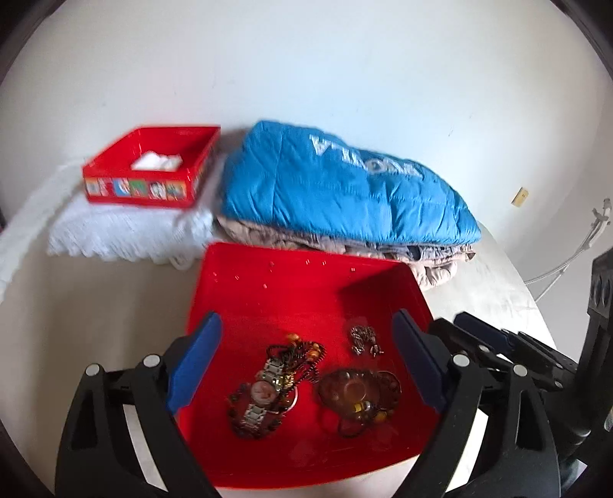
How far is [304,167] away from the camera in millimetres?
322

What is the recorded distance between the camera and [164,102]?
0.384 meters

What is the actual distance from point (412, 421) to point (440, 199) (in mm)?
357

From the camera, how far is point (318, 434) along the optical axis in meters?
0.179

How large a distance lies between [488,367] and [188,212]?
0.373m

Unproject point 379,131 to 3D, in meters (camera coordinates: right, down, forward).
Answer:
(0.176, -0.298, 0.507)

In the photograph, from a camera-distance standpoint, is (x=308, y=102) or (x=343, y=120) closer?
(x=308, y=102)

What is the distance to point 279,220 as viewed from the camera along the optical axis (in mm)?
305

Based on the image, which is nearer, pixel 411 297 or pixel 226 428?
pixel 226 428

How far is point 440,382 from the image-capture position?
0.061 m

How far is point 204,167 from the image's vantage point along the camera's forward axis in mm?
360

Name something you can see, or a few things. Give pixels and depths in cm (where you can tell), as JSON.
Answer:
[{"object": "shiny red plastic tray", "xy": [268, 291], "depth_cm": 29.1}, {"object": "metal-link watch", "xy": [264, 391], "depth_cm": 18.5}, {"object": "silvery metal chain", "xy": [362, 339]}]

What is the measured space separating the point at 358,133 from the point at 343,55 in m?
0.198

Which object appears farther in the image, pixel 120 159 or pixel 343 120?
pixel 343 120

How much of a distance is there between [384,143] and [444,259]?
0.328 m

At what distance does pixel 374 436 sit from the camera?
0.184 m

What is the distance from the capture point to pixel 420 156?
0.561m

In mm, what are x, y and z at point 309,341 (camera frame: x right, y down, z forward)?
(1, 100, 250)
